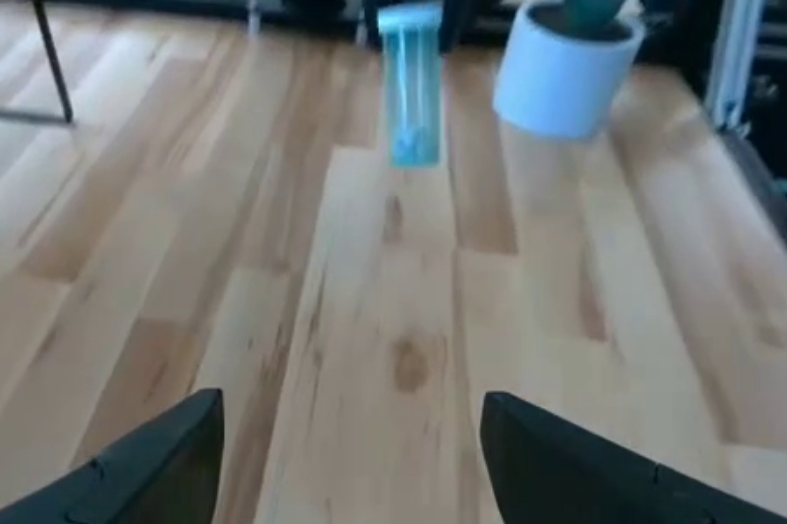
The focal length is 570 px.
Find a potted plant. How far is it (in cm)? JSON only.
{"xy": [572, 44], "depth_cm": 40.9}
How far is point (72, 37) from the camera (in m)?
0.54
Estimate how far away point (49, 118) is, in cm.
44.7
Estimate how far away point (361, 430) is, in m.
0.28
